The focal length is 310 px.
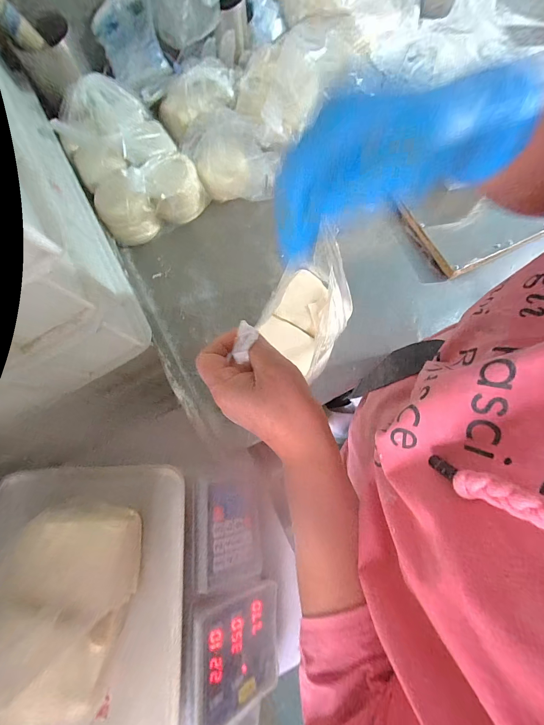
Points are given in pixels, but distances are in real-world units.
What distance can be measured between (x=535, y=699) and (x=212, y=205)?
26.07 inches

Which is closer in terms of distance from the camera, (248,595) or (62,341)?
(62,341)

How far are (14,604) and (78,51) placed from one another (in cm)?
81.7

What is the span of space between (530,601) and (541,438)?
6.5cm

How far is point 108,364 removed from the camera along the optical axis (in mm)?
419

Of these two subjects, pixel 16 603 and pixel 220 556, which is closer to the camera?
pixel 16 603

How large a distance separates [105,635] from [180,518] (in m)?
0.121

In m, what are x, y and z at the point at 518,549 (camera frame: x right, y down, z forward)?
(0.099, 0.075, 0.125)

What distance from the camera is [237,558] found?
420 millimetres

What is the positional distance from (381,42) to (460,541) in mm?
949

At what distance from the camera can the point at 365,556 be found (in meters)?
0.208

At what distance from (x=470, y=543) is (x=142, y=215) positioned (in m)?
0.588

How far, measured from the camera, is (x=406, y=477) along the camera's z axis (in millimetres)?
183

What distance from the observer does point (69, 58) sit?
20.94 inches

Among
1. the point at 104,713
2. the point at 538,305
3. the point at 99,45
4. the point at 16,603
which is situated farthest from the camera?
the point at 99,45

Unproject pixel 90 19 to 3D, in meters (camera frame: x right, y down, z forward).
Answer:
(-0.327, -0.619, 0.559)

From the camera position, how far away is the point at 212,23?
0.555m

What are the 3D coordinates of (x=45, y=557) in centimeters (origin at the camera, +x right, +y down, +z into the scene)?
(-22.8, 19.6, 31.2)

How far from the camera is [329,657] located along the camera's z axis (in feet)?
0.651

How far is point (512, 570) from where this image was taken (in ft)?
0.401

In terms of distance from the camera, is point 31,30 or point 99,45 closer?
point 31,30

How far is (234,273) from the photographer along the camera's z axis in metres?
0.552

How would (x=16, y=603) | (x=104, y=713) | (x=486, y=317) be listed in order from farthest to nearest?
1. (x=104, y=713)
2. (x=16, y=603)
3. (x=486, y=317)
